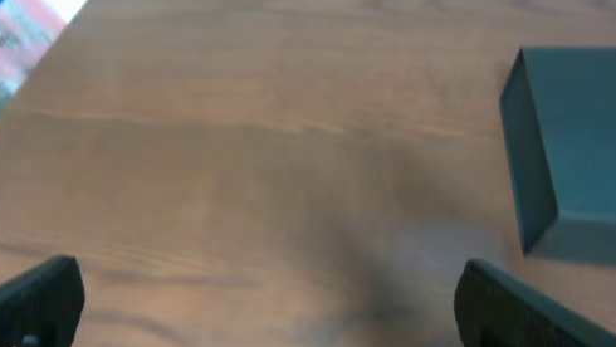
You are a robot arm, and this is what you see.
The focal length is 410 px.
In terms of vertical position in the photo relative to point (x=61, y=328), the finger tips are further up.
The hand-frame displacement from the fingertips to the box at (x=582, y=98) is 26.8 centimetres to the right, 5.1 centimetres down and 25.0 centimetres forward.
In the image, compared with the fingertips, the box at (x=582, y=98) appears higher.
